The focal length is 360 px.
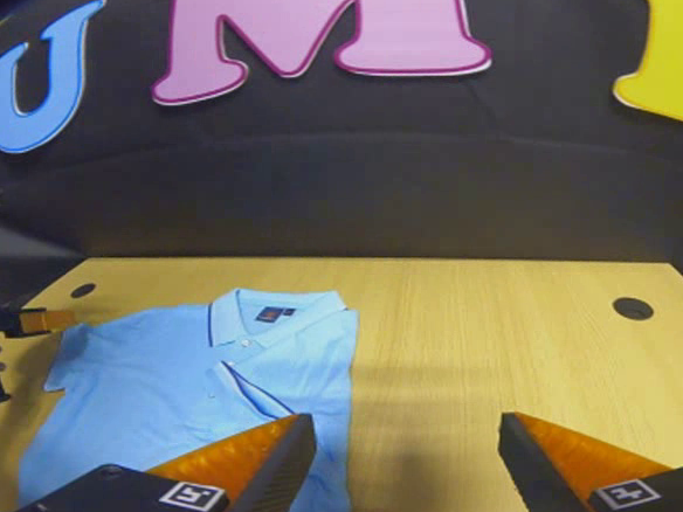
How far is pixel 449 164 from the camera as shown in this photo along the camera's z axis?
40.7 centimetres

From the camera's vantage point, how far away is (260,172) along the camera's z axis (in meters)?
0.47

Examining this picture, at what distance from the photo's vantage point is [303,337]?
0.40m

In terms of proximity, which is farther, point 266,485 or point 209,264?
point 209,264

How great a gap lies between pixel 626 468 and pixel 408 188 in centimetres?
42.9

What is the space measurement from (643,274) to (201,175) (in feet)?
2.38

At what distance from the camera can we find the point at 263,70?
1.129 feet

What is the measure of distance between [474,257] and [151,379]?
49.3cm

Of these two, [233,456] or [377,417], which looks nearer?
[233,456]

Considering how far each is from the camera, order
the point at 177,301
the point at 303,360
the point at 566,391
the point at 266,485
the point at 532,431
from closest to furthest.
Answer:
the point at 266,485 → the point at 532,431 → the point at 566,391 → the point at 303,360 → the point at 177,301

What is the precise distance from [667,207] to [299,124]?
0.53 metres

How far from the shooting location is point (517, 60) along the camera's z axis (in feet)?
0.92

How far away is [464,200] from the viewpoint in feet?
1.46

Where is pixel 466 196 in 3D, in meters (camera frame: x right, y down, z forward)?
(0.159, -0.091, 0.439)

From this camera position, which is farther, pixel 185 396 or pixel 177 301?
pixel 177 301

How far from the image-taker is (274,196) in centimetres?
50.3

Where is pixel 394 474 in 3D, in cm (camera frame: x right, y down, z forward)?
(3.4, 19.1, 22.3)

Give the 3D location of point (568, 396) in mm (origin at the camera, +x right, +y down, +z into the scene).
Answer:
(210, 148, 256)

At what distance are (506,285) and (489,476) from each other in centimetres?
31.4

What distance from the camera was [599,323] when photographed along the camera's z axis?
1.121 ft

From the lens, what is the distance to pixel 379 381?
0.33m

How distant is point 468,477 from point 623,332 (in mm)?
288

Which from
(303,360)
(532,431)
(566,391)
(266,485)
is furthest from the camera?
(303,360)
